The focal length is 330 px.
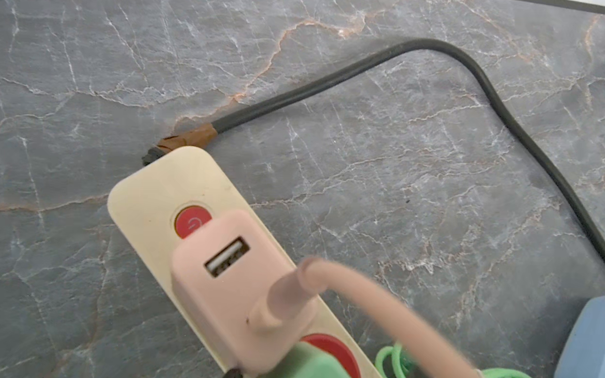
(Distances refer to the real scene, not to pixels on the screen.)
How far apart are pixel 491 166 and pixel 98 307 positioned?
25.0cm

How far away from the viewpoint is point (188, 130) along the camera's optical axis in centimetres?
18.6

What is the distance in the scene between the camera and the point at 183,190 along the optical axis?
0.475 ft

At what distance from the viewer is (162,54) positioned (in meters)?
0.199

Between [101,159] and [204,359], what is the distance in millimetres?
104

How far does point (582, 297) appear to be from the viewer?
208 mm

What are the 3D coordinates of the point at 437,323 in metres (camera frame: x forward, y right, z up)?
(0.178, 0.077, -0.072)

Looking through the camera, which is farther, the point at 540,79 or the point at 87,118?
the point at 540,79

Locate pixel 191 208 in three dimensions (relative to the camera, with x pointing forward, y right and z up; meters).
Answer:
(0.142, -0.047, -0.008)

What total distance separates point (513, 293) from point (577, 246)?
0.246 ft

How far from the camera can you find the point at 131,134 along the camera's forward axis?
0.178 meters

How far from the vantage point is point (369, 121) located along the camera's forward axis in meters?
0.218

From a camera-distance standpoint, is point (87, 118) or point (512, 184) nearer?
point (87, 118)

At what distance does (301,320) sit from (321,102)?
5.93 inches

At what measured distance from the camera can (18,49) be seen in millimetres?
180

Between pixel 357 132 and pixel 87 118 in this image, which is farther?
pixel 357 132

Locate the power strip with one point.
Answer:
(161, 192)

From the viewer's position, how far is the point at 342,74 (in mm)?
224
